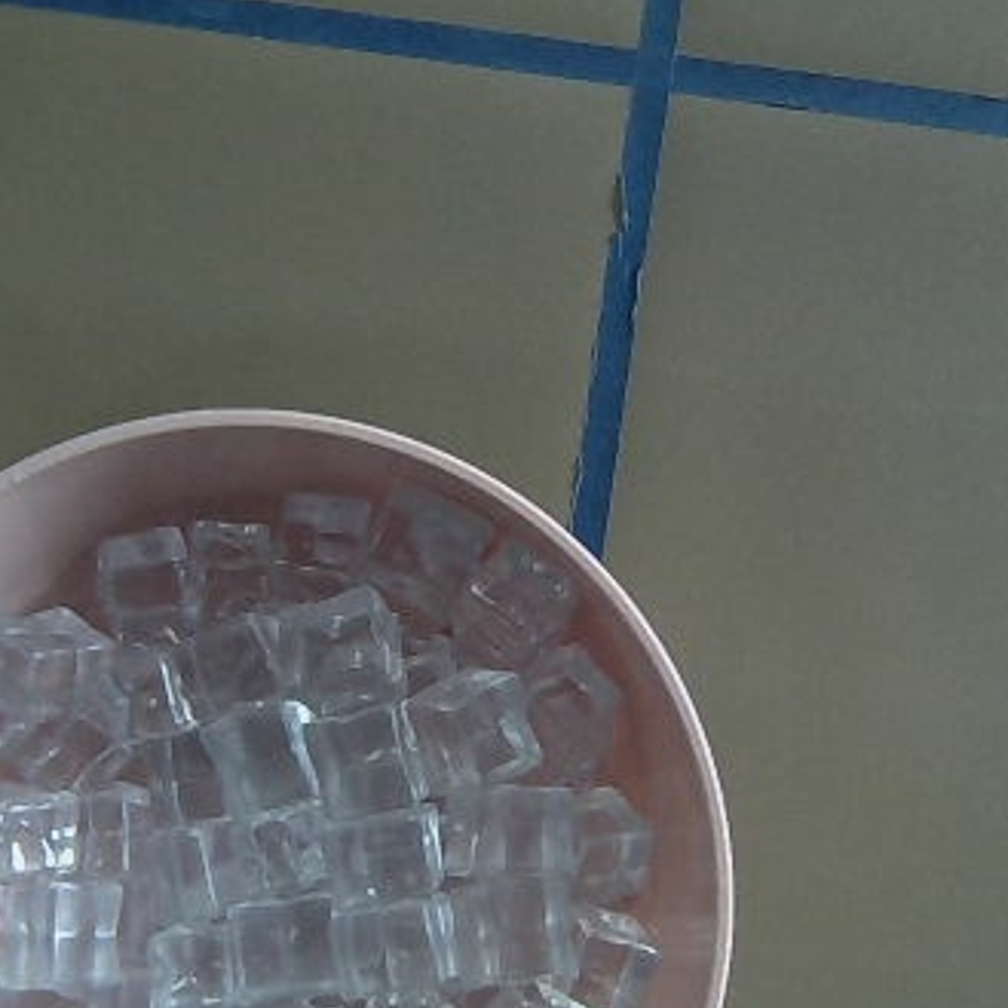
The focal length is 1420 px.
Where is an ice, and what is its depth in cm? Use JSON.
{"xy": [473, 718], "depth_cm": 33.1}
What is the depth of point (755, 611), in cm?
38.8
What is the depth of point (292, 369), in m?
0.389
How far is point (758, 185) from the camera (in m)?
0.385
